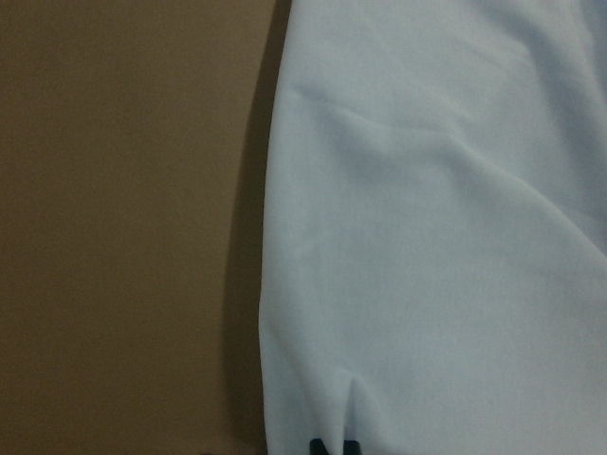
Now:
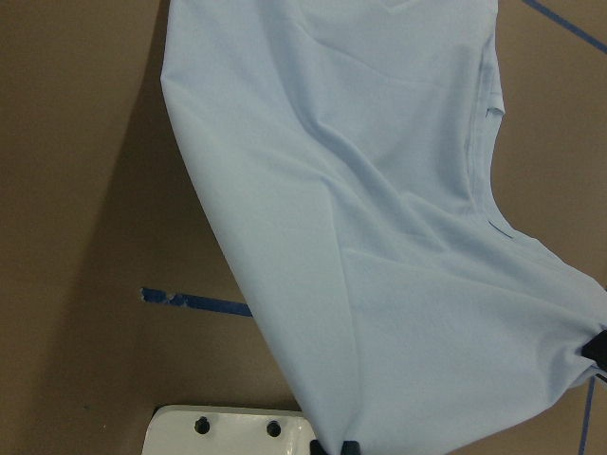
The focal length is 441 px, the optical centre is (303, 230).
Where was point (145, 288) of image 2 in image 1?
[206, 452]
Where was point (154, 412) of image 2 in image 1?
out of view
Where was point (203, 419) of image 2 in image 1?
out of view
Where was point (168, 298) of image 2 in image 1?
out of view
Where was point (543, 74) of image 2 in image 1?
out of view
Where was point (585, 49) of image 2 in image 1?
out of view
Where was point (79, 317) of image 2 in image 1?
out of view
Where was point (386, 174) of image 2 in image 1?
out of view
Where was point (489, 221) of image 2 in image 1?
out of view
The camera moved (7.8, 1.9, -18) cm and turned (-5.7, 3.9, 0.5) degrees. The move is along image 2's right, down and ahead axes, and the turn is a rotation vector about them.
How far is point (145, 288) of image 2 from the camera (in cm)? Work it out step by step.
Match in image 1: (206, 452)
Lens distortion: small
Without the rotation = (206, 452) rotated by (5.7, -3.9, -0.5) degrees = (181, 404)
Shift in y = 404 − 288 = 116 px
Pixels from centre = 404 − 230 = 174 px
Depth = (focal length × move down − pixels from centre × move ahead) / shift = (441 × 1.9 − 174 × (-18)) / 116 = (837.9 − (-3132)) / 116 = 3969.9 / 116 = 34.2 cm
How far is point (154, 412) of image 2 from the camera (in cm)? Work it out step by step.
Match in image 1: out of view, so can't triangulate
Estimated depth ≈ 34.4 cm
